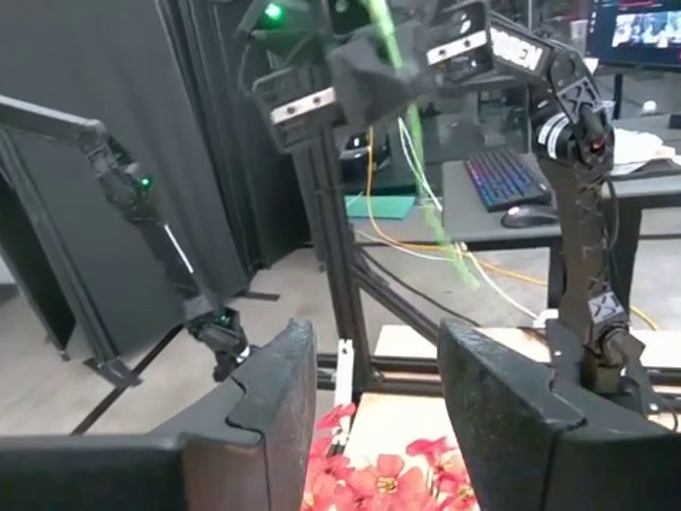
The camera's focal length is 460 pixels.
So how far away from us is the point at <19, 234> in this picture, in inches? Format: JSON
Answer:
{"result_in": 89.7}
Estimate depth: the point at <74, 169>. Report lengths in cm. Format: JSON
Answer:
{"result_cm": 201.7}
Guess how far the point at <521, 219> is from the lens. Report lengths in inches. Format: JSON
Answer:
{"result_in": 41.5}
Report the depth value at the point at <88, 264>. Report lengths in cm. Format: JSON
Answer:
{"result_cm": 214.2}
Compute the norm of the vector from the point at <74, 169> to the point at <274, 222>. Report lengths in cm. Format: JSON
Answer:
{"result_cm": 123.9}
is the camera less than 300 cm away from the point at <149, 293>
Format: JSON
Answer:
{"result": true}
